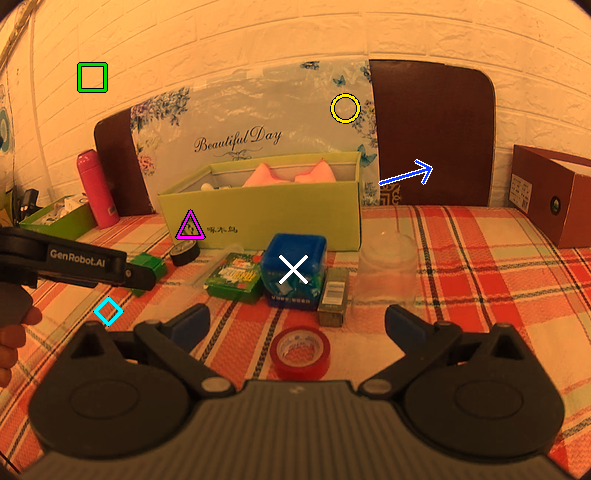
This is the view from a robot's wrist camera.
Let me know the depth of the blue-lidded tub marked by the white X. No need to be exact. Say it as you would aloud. two hundred thirty-six millimetres
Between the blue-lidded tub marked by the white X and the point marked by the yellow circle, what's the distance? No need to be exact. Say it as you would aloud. two hundred ninety-two millimetres
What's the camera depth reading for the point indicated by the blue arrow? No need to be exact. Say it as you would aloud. four hundred six millimetres
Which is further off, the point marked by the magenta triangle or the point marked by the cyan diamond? the point marked by the magenta triangle
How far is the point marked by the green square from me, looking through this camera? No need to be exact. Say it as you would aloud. four hundred sixty millimetres
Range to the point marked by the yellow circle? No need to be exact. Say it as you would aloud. three hundred ninety-three millimetres
